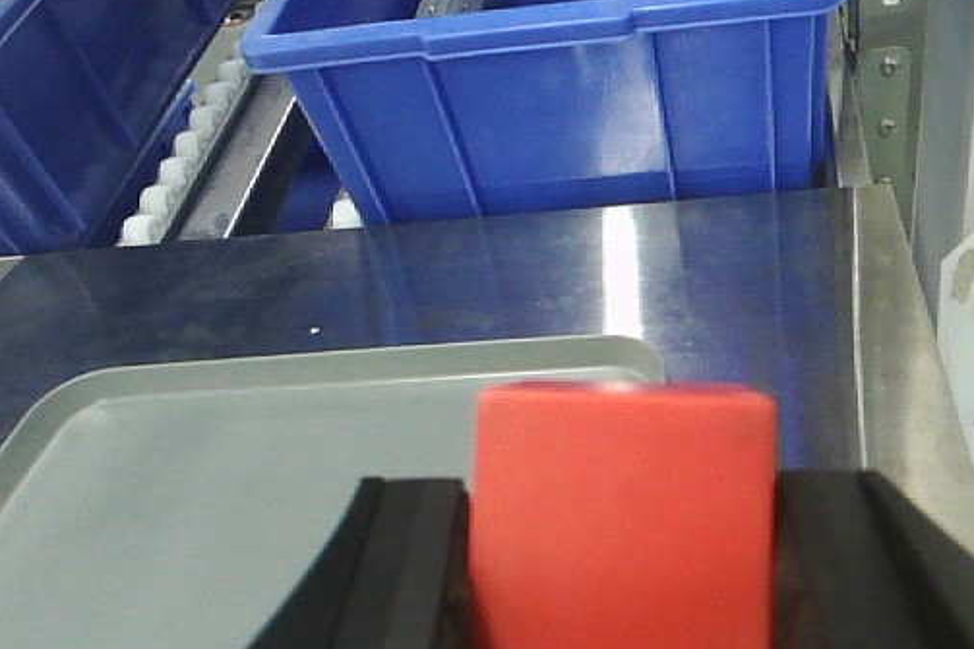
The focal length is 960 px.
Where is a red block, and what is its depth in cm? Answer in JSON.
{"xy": [624, 494], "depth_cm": 10.3}
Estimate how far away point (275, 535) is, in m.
0.431
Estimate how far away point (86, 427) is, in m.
0.510
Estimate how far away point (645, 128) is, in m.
0.580
